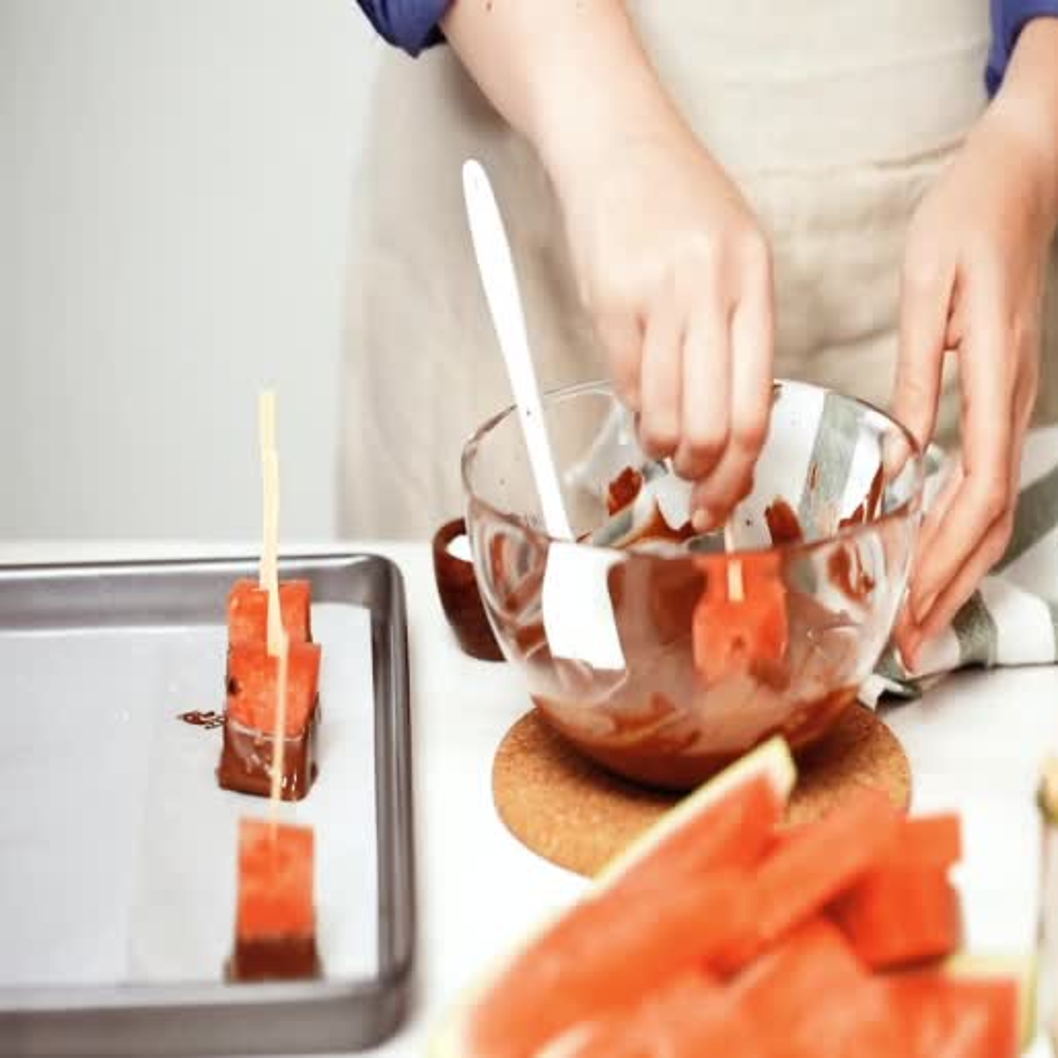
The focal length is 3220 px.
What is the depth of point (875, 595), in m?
1.47
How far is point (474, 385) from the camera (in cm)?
198.8
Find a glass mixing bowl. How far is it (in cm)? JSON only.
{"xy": [684, 597], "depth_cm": 141.6}
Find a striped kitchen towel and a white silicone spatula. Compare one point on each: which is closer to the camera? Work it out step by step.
Striped kitchen towel: at (1032, 554), depth ≈ 170.1 cm
White silicone spatula: at (565, 558), depth ≈ 142.4 cm
Comparison: 142.4 < 170.1
Closer to the camera: white silicone spatula
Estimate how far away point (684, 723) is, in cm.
144.6
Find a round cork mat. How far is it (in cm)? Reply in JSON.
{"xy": [624, 809], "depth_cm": 148.6}
